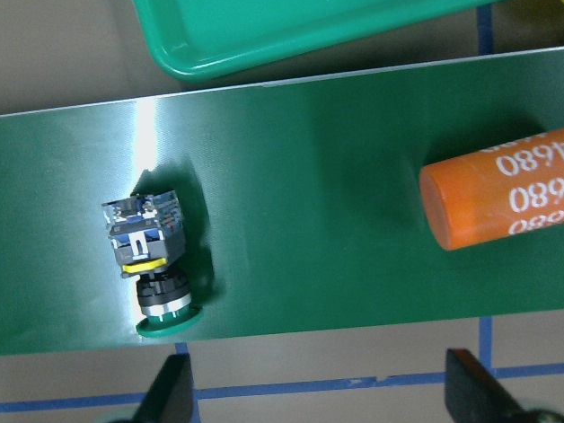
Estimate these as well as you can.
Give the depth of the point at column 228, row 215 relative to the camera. 24.5 cm, roughly.
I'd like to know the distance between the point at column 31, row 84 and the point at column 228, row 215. roughly 18.3 cm
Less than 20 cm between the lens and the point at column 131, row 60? No.
